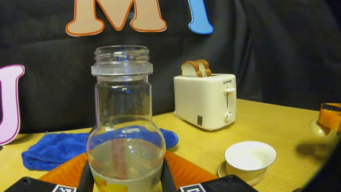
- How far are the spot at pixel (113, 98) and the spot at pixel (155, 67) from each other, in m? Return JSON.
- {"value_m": 0.536}
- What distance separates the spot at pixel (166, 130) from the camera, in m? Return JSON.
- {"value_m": 0.391}
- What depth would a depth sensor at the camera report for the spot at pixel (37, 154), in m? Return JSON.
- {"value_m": 0.204}
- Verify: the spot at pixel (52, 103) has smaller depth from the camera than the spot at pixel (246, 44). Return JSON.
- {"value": true}
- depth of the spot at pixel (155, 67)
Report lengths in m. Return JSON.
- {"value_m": 0.606}
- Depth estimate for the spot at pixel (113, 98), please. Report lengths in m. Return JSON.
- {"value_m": 0.088}
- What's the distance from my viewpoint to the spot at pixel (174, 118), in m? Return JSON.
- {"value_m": 0.609}
